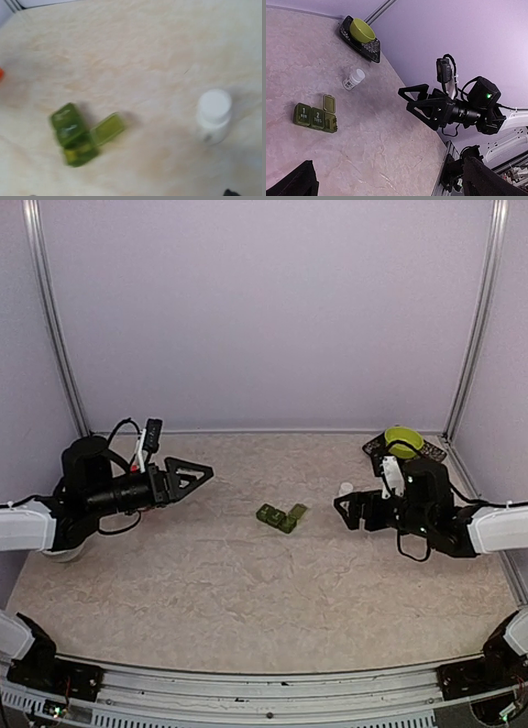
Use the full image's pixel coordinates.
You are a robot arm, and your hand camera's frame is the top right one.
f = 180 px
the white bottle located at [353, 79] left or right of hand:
left
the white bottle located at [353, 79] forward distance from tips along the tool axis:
341mm
